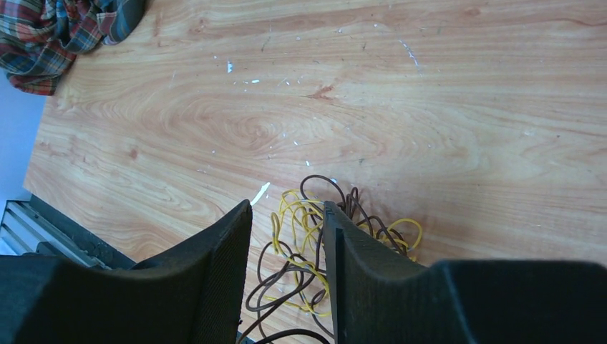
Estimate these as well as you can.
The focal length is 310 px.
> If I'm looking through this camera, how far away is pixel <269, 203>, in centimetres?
Approximately 25.4 centimetres.
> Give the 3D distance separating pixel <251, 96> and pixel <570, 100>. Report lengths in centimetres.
It's about 22.7 centimetres.
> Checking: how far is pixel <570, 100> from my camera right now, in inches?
It's 6.3 inches away.
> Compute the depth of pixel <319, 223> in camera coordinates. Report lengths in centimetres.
About 22.4 centimetres from the camera.
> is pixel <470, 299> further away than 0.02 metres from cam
yes
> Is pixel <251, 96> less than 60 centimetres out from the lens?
yes
